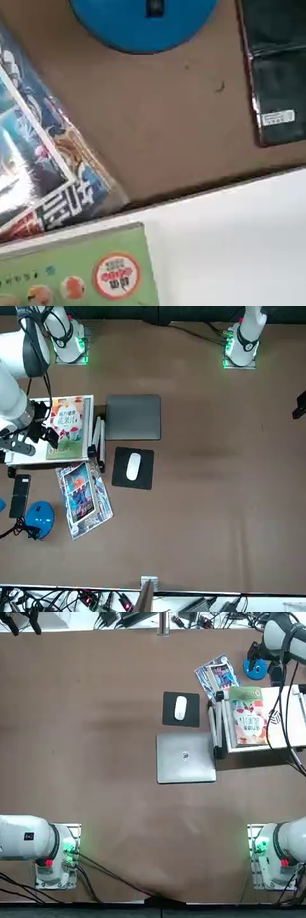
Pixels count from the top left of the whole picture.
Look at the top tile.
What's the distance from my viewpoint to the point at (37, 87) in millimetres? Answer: 381 mm.
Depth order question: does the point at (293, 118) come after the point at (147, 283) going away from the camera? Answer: Yep.
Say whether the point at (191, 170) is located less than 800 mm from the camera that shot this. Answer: Yep.
